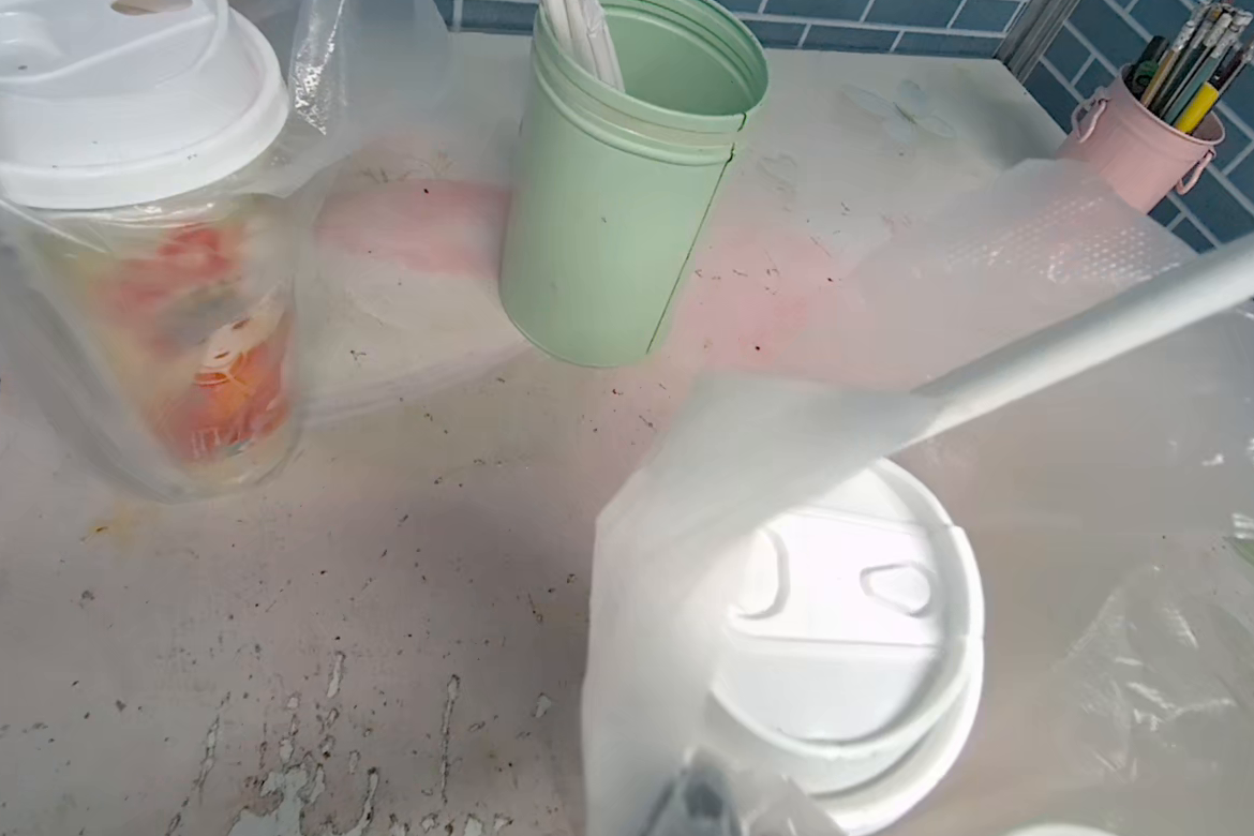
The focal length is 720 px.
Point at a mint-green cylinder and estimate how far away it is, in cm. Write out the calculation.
Position in the image: (622, 157)
Opposite edges: (521, 130), (708, 207)
Apparent size = √((708 - 521)² + (207 - 130)²) = 202 px
True size ≈ 9.2 cm
Distance from the camera = focal length × true size / apparent size = 720 × 9.2 / 202 = 32.8 cm
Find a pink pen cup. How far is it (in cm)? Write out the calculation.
Position in the image: (1150, 162)
Opposite edges: (1087, 100), (1200, 176)
Apparent size = √((1200 - 1087)² + (176 - 100)²) = 136 px
True size ≈ 10.7 cm
Distance from the camera = focal length × true size / apparent size = 720 × 10.7 / 136 = 56.6 cm
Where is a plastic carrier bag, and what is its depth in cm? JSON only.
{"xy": [158, 309], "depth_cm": 20.6}
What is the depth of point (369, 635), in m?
0.294
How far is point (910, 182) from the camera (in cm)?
60.7
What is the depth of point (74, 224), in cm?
17.4
